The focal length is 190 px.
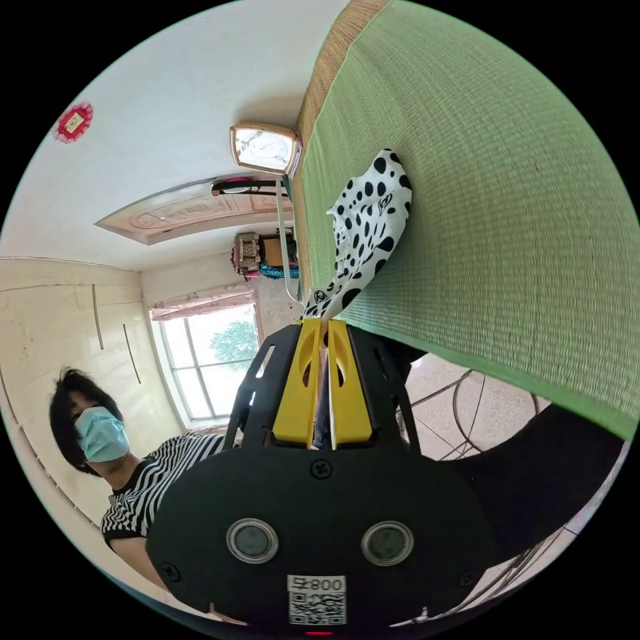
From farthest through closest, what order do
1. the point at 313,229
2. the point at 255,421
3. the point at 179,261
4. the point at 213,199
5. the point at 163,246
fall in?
1. the point at 179,261
2. the point at 163,246
3. the point at 213,199
4. the point at 313,229
5. the point at 255,421

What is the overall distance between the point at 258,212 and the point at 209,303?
1.783 meters

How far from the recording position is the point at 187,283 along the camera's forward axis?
2693 millimetres

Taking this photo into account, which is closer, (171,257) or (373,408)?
(373,408)

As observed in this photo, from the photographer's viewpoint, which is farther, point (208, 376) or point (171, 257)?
point (208, 376)

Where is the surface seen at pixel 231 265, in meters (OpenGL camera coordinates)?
(-1.496, 0.981, -2.823)

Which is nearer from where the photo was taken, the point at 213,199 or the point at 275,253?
the point at 213,199

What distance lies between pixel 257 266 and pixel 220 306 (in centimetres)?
108.7

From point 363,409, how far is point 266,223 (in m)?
2.375

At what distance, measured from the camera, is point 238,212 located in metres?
1.714

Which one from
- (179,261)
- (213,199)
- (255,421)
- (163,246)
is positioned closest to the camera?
(255,421)

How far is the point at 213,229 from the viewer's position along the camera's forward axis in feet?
5.962

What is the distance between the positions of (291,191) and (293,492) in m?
1.352

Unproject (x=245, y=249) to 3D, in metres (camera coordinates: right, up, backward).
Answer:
(-0.960, 0.946, -2.147)

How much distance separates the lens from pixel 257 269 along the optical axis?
235.4 centimetres

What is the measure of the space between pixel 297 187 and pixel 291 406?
1.135 m

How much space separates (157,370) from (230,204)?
3207 mm

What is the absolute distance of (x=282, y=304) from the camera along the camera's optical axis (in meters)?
3.160

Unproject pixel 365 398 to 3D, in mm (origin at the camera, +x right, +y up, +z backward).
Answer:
(18, -30, -72)

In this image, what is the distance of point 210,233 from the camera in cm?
191.9

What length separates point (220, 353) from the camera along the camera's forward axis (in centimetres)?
318.9

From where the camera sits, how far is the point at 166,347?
113.60 inches

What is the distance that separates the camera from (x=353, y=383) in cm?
7.8
